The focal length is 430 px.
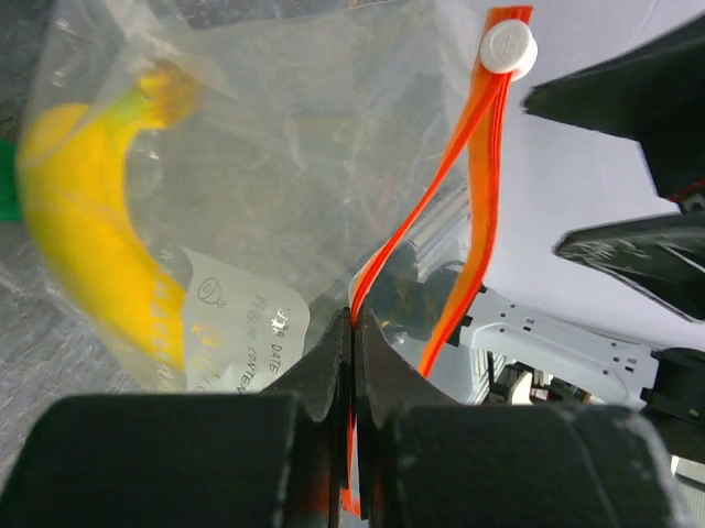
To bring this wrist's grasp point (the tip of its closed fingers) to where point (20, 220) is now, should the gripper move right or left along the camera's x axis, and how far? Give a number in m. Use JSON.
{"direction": "left", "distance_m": 0.218}

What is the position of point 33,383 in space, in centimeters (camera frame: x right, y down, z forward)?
(-22.7, 8.2, 29.9)

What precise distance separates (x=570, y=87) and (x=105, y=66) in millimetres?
298

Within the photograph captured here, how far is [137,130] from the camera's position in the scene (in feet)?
1.053

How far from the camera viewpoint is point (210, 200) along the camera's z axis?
388 millimetres

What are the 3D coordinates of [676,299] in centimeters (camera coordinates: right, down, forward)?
(13.9, 1.5, 18.7)

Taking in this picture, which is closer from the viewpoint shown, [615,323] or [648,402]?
[648,402]

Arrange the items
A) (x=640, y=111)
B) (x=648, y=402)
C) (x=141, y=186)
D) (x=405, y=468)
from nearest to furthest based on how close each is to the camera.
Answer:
(x=405, y=468) < (x=640, y=111) < (x=141, y=186) < (x=648, y=402)

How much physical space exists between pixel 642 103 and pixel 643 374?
328 millimetres

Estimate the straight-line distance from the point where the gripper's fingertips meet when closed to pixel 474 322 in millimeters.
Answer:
378

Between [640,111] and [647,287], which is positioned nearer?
[647,287]

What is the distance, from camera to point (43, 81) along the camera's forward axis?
0.273m

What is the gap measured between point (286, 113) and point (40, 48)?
0.699ft

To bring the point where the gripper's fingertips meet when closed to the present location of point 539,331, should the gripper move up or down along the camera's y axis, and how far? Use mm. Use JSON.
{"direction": "down", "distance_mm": 55}

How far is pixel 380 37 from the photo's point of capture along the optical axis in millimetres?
525

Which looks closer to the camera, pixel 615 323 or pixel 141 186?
pixel 141 186

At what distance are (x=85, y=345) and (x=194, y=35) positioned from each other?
258 mm

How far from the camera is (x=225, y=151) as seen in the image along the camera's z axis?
391 mm

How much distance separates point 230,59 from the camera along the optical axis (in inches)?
14.92

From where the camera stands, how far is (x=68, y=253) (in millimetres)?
270

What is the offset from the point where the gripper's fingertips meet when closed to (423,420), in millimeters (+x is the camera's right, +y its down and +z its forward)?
(7, -6, -115)

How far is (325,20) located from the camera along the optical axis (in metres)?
0.454

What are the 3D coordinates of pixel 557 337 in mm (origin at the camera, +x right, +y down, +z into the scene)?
(218, 78, 471)

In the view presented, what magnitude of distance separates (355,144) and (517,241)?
414 millimetres

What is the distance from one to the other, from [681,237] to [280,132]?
364mm

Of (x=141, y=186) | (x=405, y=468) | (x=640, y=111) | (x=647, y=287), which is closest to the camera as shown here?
(x=405, y=468)

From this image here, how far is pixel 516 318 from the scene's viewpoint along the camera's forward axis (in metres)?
0.493
